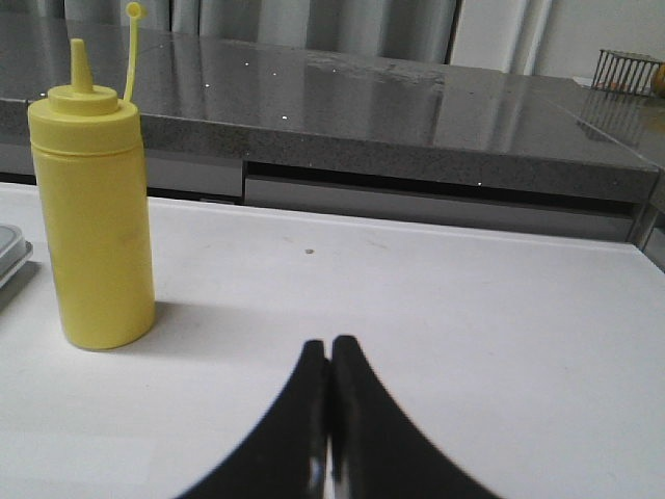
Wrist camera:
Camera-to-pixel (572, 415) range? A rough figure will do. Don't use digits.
thirty-five centimetres
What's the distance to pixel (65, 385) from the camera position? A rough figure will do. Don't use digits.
thirty-three centimetres
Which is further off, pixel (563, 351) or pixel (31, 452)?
pixel (563, 351)
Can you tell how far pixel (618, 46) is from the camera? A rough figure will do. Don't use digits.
one hundred six centimetres
